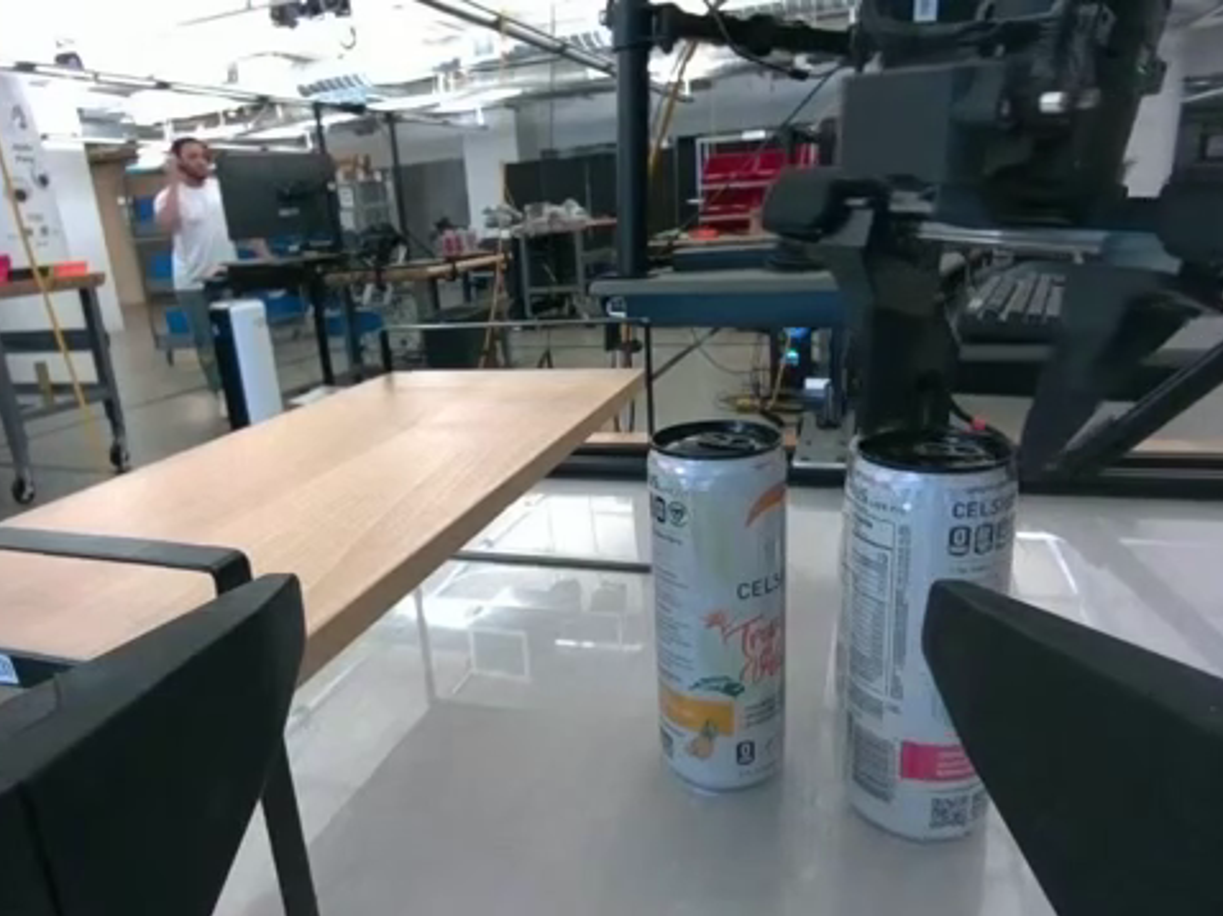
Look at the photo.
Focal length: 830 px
Prompt: Before I do anything, I need to know how wide the white can at (720, 459) is. Tell me briefly.
Response: 5.4 centimeters wide.

Prompt: Longest visible extent of the white can at (720, 459)? Tell me briefly.
Response: 16.4 centimeters end to end.

Prompt: distance camera the white can at (720, 459)
Tell me briefly.
Response: 32.5 centimeters from the camera.

